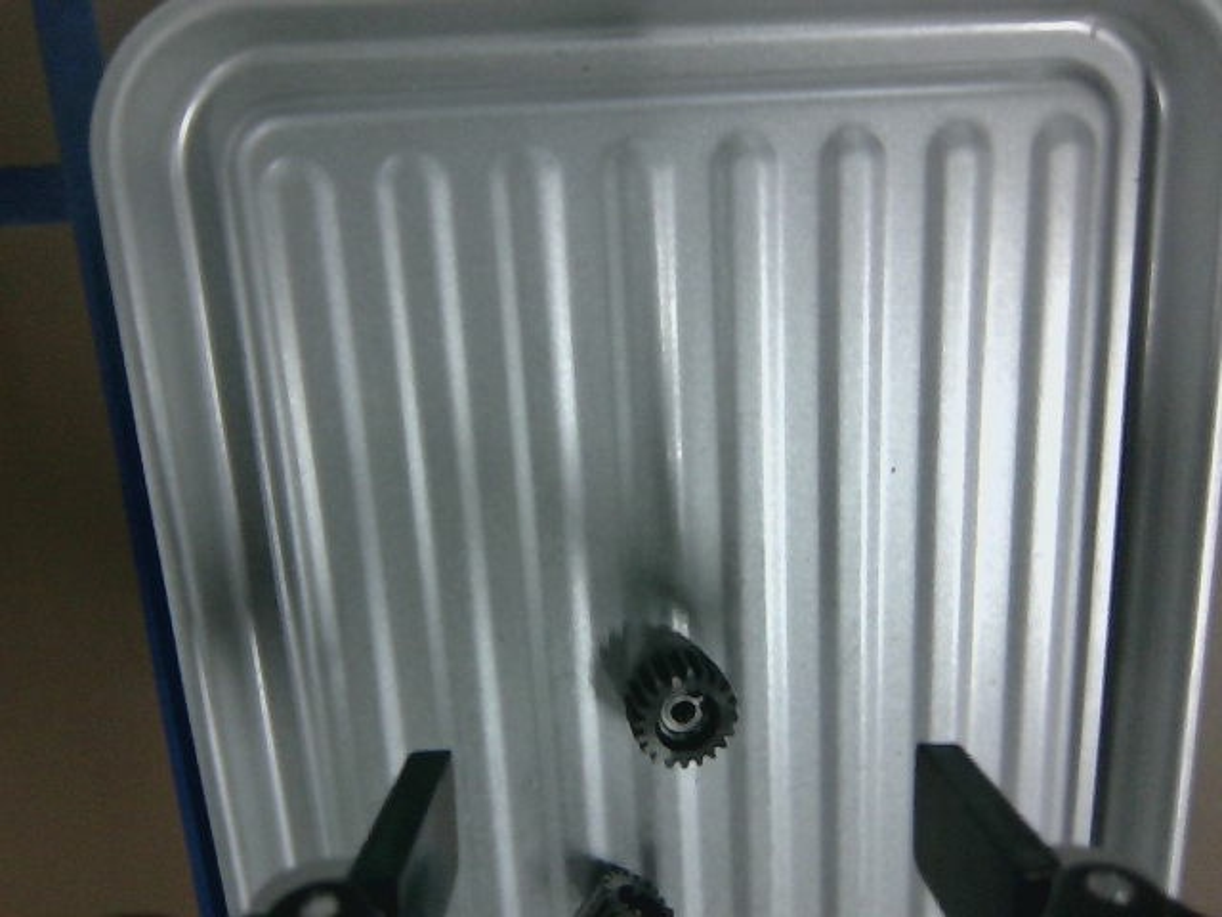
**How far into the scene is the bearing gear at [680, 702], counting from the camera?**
Approx. 177 millimeters.

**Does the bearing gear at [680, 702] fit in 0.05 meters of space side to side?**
Yes.

